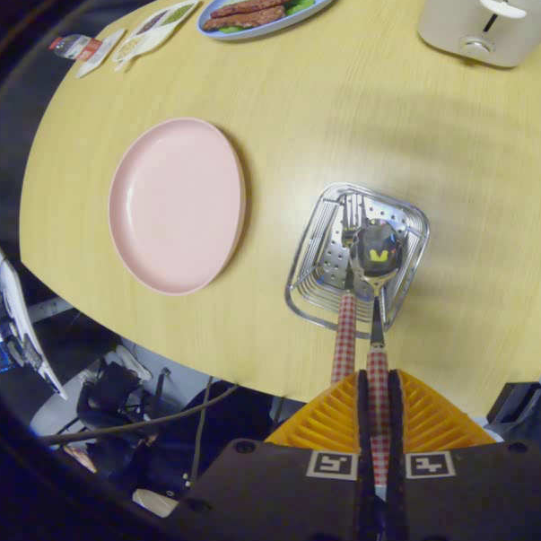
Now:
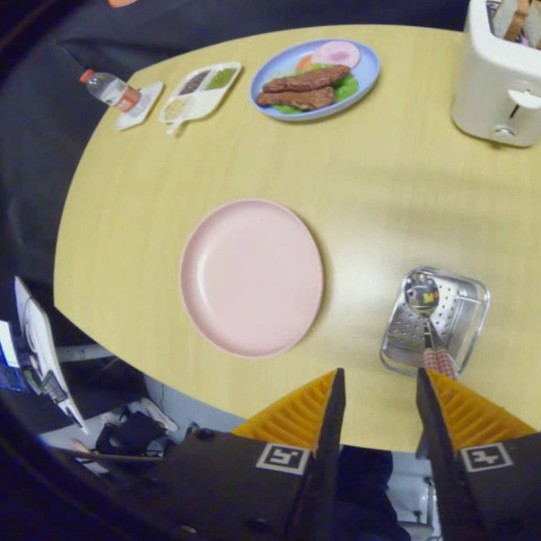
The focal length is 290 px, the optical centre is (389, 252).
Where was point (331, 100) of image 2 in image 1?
[278, 16]
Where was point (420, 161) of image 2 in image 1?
[372, 73]
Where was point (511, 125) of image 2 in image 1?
[486, 39]
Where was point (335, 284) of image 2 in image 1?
[262, 208]
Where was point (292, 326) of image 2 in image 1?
[215, 259]
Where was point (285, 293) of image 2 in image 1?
[209, 222]
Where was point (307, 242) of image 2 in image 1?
[230, 160]
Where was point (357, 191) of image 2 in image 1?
[294, 105]
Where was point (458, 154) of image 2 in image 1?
[419, 68]
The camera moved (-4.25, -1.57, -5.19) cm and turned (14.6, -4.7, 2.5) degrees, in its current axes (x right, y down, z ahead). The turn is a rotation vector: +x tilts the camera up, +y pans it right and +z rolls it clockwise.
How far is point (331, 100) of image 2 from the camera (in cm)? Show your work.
Match in image 1: (278, 16)
Lens distortion: too large to triangulate
Estimated depth: about 33.1 cm
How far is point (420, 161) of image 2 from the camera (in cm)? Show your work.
Match in image 1: (372, 73)
Lens distortion: too large to triangulate
Estimated depth: about 35.2 cm
